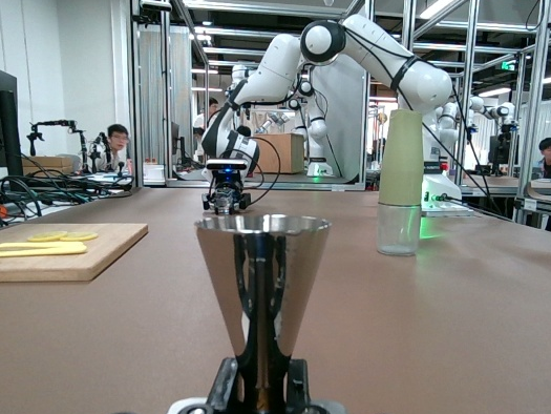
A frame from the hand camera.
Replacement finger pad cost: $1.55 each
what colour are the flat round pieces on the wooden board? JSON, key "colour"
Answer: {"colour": "yellow"}
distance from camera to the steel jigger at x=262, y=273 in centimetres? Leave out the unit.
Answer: 12.0
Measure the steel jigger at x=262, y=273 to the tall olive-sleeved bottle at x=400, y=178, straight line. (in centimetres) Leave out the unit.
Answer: 56.2
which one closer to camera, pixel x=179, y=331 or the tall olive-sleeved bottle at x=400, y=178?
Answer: pixel x=179, y=331
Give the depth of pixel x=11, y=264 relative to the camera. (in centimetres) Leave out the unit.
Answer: 51.1
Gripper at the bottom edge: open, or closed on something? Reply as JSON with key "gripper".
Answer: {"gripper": "closed"}
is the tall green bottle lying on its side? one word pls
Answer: No
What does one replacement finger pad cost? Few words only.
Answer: $1.55 each
